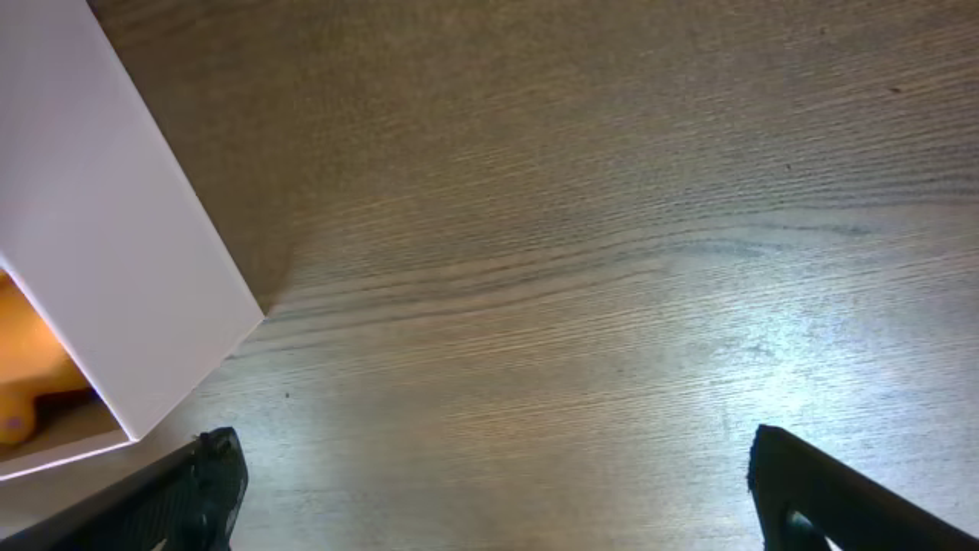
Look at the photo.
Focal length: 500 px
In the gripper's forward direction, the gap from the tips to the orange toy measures 0.12 m.
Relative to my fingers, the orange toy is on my left.
